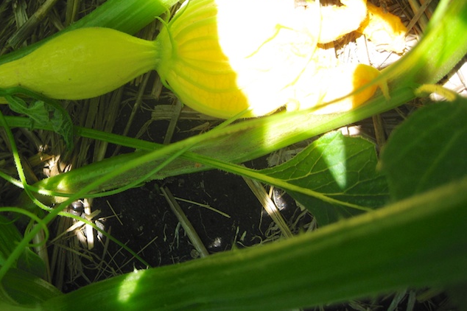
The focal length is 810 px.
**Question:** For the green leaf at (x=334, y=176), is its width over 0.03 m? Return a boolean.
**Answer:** True

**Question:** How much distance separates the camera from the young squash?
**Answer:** Approximately 0.410 m.

